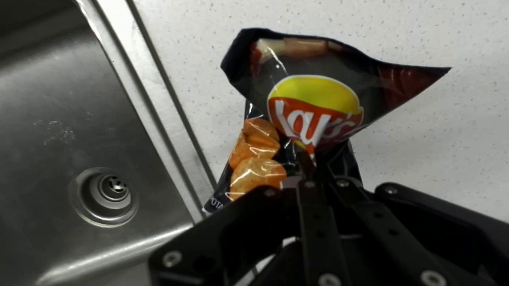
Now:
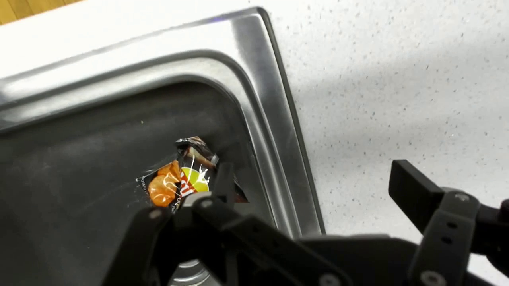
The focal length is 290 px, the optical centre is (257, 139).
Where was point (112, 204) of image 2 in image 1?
[30, 143]
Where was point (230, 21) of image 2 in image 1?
out of view
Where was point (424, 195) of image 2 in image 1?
on the gripper
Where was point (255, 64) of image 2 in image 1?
out of view
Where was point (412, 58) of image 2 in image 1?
out of view
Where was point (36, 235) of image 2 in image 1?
out of view
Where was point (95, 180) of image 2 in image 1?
[10, 119]
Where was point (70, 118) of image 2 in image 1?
out of view
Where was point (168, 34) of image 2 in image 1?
out of view
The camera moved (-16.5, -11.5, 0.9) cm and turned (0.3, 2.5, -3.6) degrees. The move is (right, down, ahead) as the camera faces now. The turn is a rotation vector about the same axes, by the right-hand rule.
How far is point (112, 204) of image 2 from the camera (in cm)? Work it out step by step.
Match in image 1: (30, 143)
Lens distortion: small
With the camera's turn undone = (30, 143) rotated by (-0.3, -2.5, 3.6) degrees = (9, 130)
Parallax in x = 9 - 112 = -103 px
Pixels from centre = 9 - 257 = -248 px
Depth = (focal length * move right - pixels from centre * move ahead) / parallax = (290 * (-16.5) - (-248) * 0.9) / (-103) = (-4785 - (-223.2)) / (-103) = -4561.8 / (-103) = 44.3 cm
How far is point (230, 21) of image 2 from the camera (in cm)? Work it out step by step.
Match in image 1: out of view, so can't triangulate
Estimated depth ~ 25.1 cm
